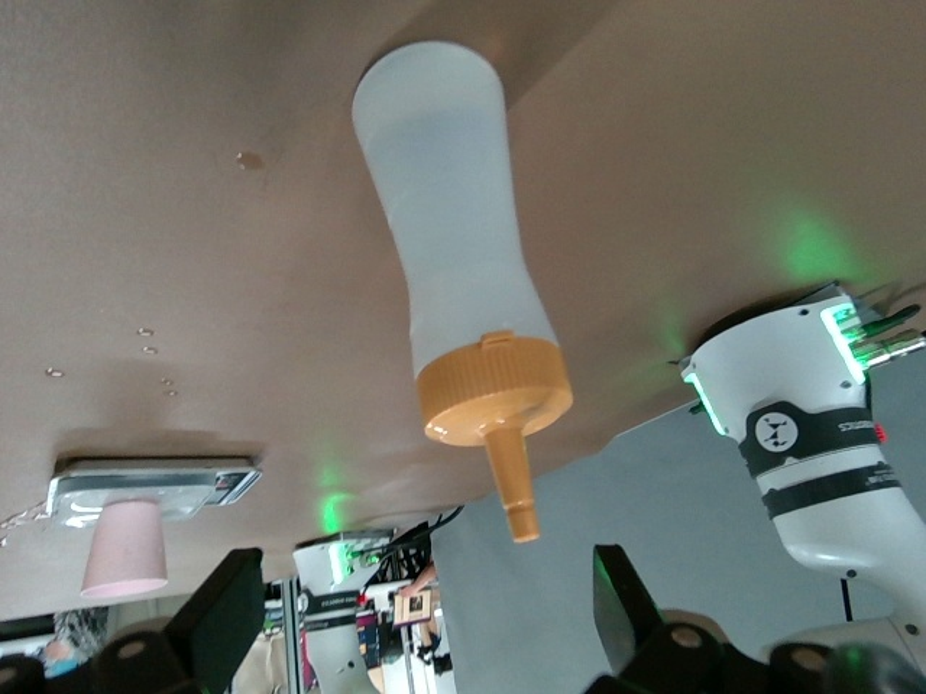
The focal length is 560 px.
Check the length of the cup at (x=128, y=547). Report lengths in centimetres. about 9.7 centimetres
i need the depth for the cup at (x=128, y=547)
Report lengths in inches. about 21.9 inches
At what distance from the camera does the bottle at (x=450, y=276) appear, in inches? about 7.6 inches
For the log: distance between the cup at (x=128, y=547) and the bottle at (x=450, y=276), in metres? about 0.540 metres
